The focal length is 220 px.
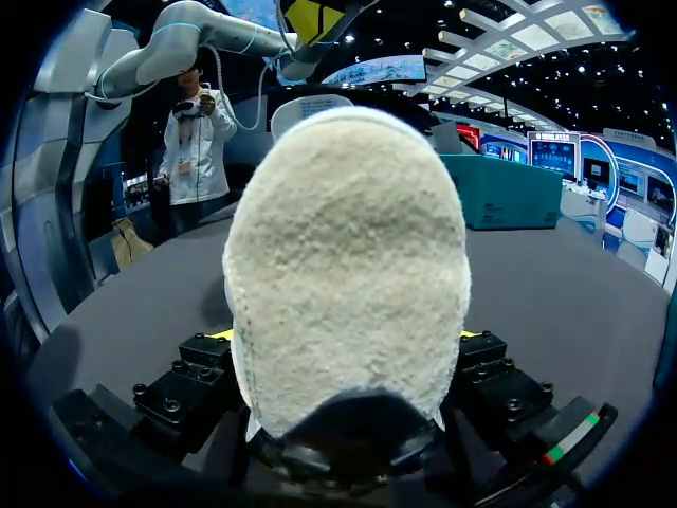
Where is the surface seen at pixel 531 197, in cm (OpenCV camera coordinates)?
(40.2, -9.9, 34.6)

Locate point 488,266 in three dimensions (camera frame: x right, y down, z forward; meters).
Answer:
(0.180, 0.028, 0.236)

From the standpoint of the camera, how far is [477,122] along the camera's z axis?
188.98 inches

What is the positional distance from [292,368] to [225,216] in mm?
569

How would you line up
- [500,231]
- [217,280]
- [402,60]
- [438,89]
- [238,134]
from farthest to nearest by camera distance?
[438,89], [402,60], [238,134], [500,231], [217,280]

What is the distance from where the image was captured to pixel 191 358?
64 millimetres

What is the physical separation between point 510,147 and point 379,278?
7069 millimetres

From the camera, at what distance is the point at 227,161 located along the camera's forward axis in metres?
2.286

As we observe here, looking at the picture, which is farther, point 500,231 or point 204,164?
point 204,164

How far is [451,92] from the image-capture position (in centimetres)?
463.1

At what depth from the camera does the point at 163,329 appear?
13.7 cm

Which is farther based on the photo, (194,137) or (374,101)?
(374,101)

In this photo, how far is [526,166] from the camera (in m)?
0.320

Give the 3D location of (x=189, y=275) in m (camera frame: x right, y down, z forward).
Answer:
(-0.191, 0.040, 0.231)

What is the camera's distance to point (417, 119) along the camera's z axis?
2.379 metres

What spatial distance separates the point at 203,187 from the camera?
1088 mm

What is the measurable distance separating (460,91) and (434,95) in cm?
91.6

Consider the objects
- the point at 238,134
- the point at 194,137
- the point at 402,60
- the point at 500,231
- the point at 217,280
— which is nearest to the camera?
the point at 217,280

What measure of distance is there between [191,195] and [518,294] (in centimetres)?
143.1

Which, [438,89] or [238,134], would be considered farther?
[438,89]

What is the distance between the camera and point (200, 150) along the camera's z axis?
101.0cm

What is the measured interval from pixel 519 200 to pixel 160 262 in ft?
2.175
